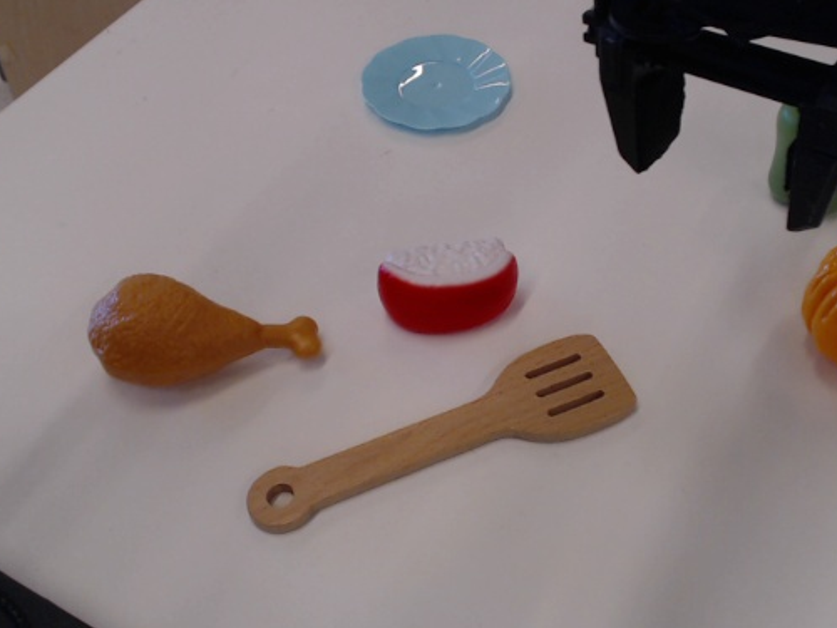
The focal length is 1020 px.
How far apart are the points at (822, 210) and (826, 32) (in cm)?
5.5
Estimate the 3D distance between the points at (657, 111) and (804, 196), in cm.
5.6
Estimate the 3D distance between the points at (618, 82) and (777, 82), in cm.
4.8
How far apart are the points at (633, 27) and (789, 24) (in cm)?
4.8
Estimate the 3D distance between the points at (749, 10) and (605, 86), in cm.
5.7
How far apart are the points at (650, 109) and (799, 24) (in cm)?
6.3
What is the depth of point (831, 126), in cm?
26.8
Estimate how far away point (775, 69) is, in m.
0.281
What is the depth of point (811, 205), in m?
0.291
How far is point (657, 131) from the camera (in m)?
0.329
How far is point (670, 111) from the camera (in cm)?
33.2
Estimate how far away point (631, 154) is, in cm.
32.7
